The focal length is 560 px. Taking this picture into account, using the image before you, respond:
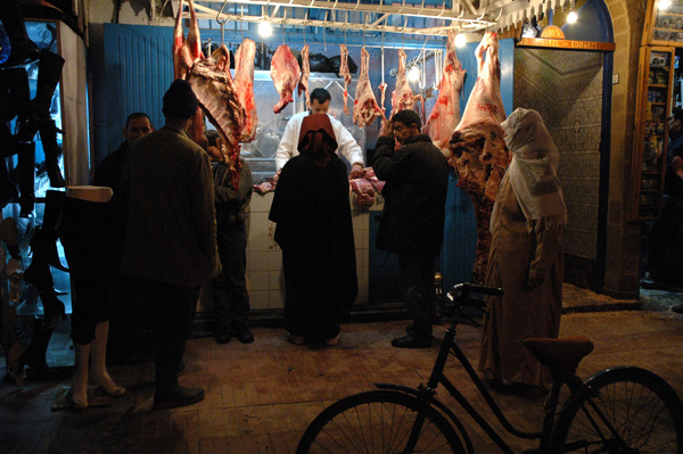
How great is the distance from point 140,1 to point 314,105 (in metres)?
2.06

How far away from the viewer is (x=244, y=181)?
561cm

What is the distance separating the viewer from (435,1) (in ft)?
24.1

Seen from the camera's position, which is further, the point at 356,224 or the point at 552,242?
the point at 356,224

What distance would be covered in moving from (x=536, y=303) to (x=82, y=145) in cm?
421

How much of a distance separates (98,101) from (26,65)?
32.2 inches

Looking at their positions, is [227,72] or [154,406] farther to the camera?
[227,72]

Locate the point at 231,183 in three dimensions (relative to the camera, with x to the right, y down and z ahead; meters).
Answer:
(-1.08, -0.42, 5.54)

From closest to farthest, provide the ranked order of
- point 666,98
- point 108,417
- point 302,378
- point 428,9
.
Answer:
point 108,417 → point 302,378 → point 428,9 → point 666,98

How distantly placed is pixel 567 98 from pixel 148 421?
689 cm

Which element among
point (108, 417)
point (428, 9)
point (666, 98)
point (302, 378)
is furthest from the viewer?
point (666, 98)

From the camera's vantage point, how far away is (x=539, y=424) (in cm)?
397

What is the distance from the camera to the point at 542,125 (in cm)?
422

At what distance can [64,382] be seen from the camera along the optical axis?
4.52m

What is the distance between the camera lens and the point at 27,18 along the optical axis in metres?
4.46

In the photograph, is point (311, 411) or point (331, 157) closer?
point (311, 411)

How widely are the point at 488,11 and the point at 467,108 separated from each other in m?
1.17

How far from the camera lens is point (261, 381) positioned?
465 cm

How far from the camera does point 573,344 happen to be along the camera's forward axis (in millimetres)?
2783

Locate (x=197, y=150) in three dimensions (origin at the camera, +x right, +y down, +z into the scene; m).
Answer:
(-0.98, -0.52, 3.86)

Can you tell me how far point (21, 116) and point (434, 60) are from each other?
510 centimetres

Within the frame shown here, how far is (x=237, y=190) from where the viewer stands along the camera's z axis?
5.53 meters

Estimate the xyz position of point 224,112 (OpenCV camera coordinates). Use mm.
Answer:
(-1105, -1089, 5348)
